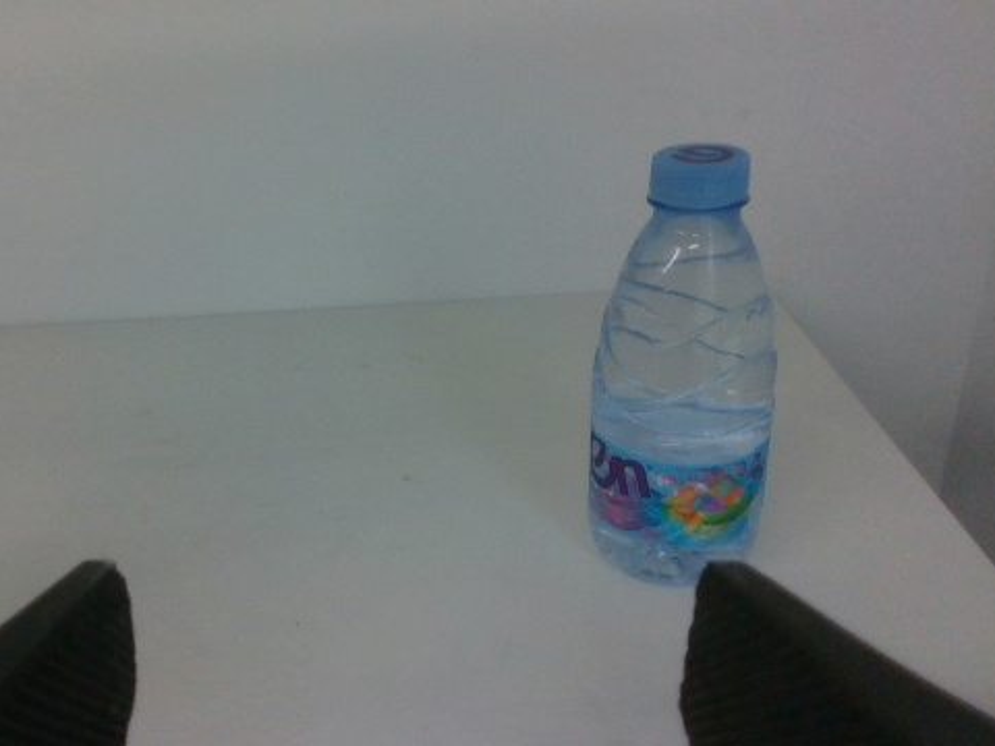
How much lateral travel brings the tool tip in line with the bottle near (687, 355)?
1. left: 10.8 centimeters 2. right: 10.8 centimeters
2.
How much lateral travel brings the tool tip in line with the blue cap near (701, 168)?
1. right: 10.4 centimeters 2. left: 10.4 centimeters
1.
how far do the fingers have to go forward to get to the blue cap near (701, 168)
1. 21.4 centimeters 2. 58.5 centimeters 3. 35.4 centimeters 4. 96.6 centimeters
1.
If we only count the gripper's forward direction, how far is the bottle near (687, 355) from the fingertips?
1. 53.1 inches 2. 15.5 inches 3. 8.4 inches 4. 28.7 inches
3.
